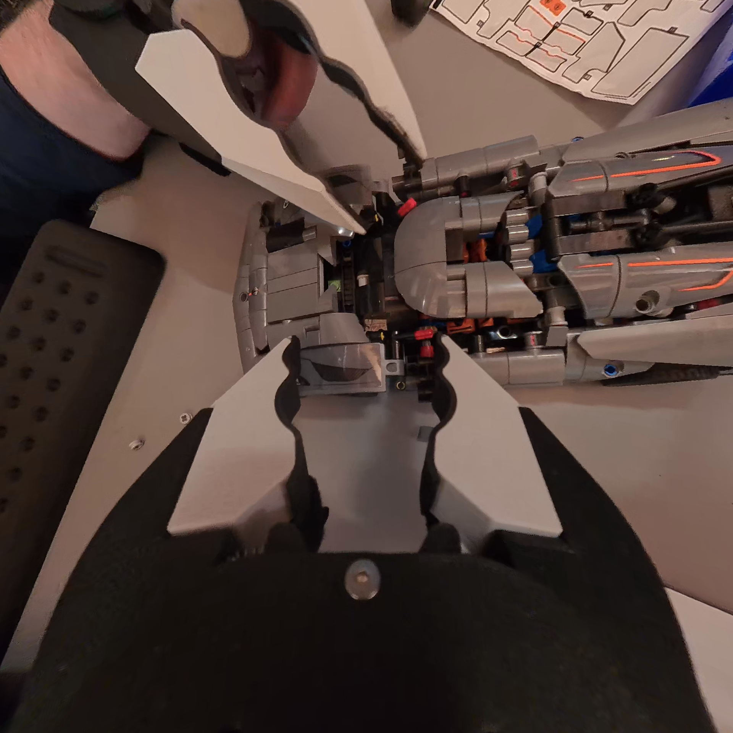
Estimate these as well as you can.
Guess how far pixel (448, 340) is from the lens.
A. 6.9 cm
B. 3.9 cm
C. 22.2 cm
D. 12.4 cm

D

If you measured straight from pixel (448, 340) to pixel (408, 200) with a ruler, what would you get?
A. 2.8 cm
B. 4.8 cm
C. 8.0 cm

C

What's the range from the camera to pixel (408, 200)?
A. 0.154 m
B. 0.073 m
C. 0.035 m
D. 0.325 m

A

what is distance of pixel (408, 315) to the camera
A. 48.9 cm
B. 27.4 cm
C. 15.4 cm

C

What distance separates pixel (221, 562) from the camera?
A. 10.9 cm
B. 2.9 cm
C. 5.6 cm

C

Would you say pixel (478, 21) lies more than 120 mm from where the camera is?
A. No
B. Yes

B

